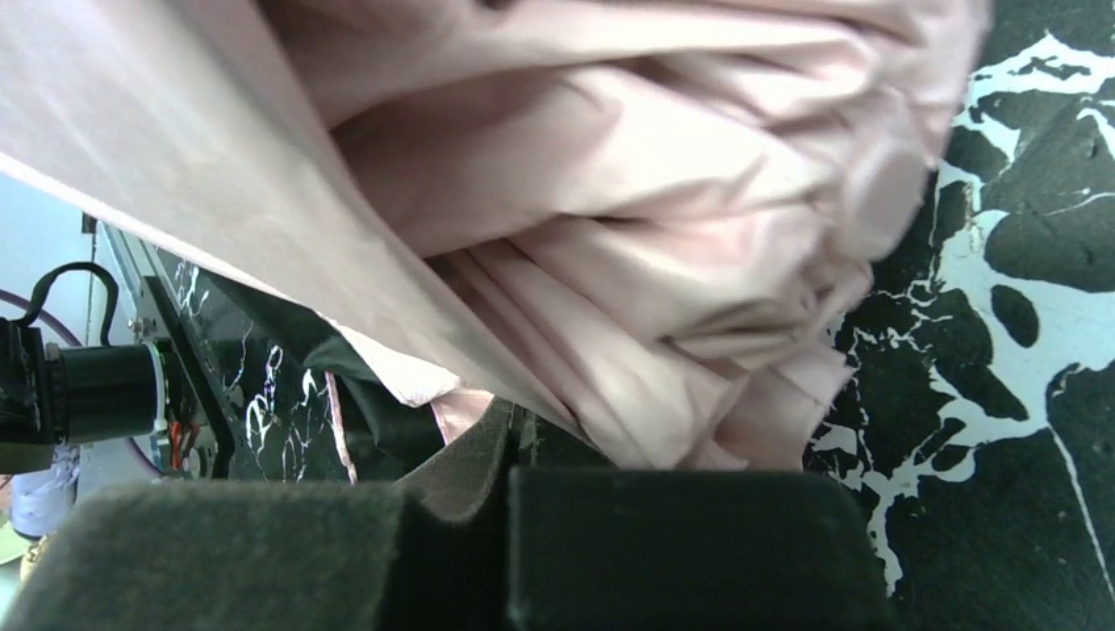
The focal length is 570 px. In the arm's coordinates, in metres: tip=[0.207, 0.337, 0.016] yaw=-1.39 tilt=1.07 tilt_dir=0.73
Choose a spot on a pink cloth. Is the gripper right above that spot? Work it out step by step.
Pink cloth: at (640, 164)
Going straight down, the gripper lands at: (550, 385)
Offset right in the picture ≈ 0.061 m
Offset up in the picture ≈ 0.042 m
Picture right, in the arm's axes = (cos(yaw), sin(yaw)) = (cos(-1.39), sin(-1.39)) = (0.180, -0.984)
Picture up, in the arm's axes = (-sin(yaw), cos(yaw)) = (0.984, 0.180)
Move = offset right × picture right + offset up × picture up = 0.061 × (0.180, -0.984) + 0.042 × (0.984, 0.180) = (0.052, -0.052) m
New position = tip + move = (0.207, 0.337) + (0.052, -0.052) = (0.259, 0.285) m
Distance to move = √(0.052² + (-0.052)²) = 0.074 m
Lined up (within 0.02 m)? 0.074 ≥ 0.02, so no
